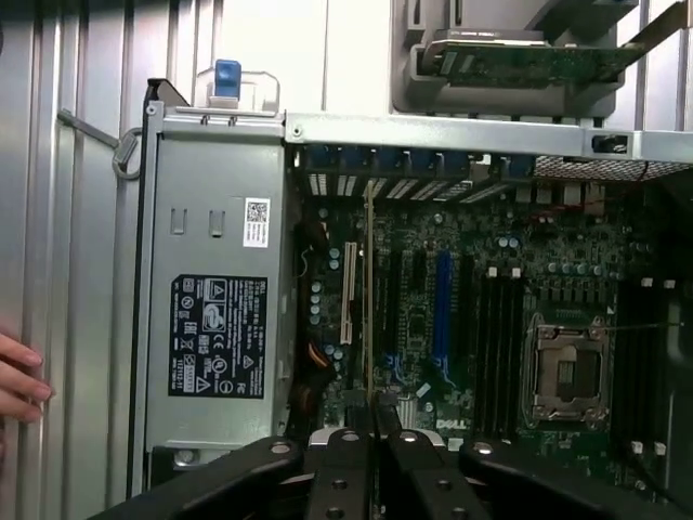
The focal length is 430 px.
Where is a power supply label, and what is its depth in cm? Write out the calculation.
Pixel: (218, 346)
Opposite edges: (215, 397), (219, 277)
Apparent size = sqrt((219 - 215)**2 + (397 - 277)**2) = 120 px
Real size ~ 6.3 cm
Depth = focal length * real size / apparent size = 430 * 6.3 / 120 = 22.6 cm
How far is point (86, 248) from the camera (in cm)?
38.1
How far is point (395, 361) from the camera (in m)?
0.366
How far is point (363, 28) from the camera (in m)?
0.386
